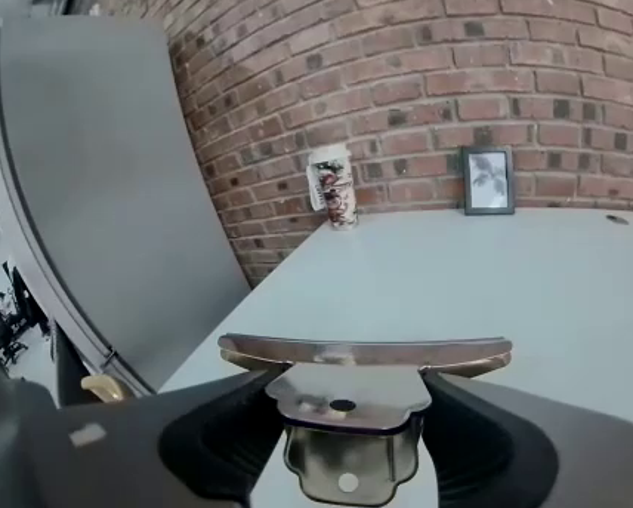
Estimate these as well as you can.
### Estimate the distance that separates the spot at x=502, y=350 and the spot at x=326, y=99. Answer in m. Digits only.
0.574

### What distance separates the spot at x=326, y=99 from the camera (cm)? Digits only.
47.5

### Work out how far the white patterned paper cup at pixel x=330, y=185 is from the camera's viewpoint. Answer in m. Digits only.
0.459

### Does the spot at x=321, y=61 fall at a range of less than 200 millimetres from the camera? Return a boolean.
false

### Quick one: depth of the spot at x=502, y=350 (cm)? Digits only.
7.7

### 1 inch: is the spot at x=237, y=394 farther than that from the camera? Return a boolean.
true

